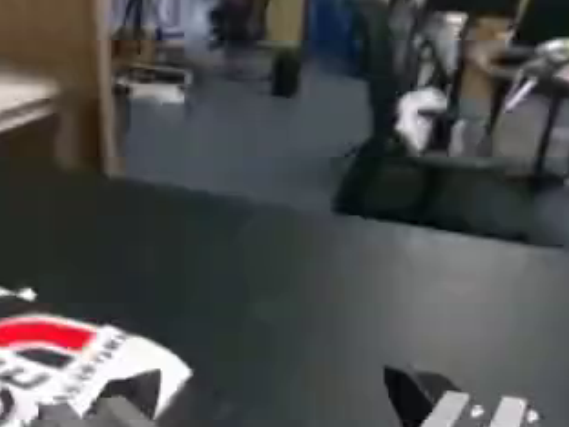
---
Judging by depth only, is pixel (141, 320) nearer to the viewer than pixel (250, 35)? yes
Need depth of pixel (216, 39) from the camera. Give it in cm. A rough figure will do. approx. 684 centimeters
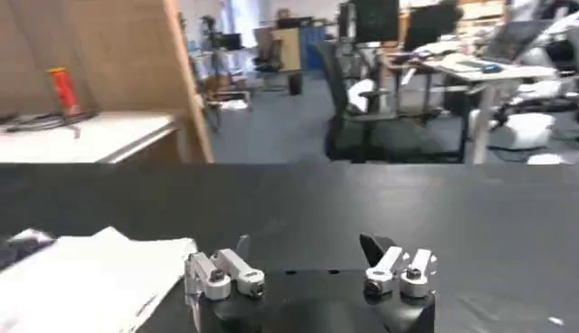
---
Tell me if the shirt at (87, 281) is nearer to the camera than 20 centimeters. no
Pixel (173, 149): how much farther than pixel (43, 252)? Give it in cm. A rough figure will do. approx. 90 centimeters
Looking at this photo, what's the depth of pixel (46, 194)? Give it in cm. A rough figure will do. approx. 62 centimeters
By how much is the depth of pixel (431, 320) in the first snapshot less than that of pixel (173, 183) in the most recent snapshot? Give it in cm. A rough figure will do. 15 centimeters
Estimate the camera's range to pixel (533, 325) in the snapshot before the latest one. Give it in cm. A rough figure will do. approx. 47 centimeters
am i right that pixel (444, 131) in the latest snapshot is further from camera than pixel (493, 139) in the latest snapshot yes
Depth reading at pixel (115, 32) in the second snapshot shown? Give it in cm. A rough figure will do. approx. 140 centimeters
